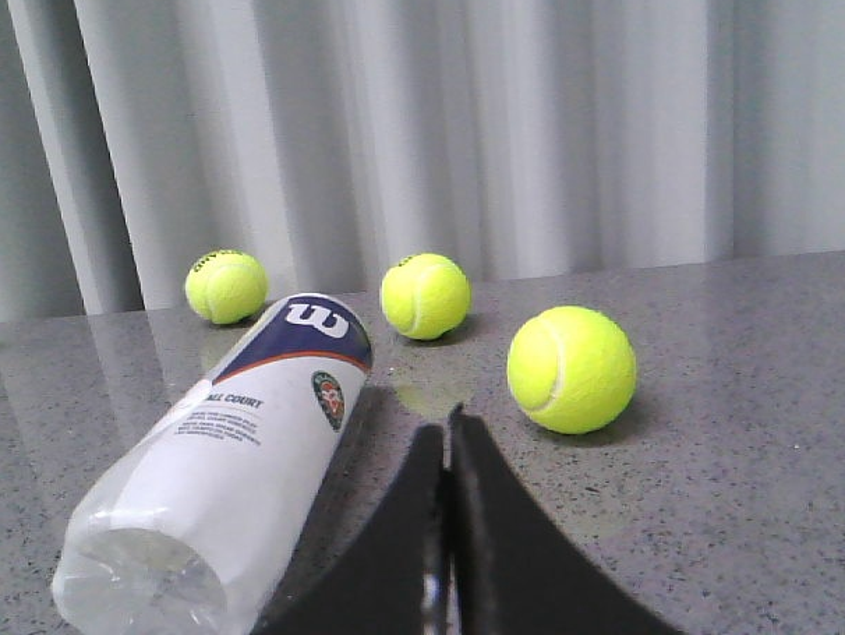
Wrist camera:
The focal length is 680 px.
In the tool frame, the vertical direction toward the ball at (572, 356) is down.
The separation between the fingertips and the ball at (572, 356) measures 22.2cm.
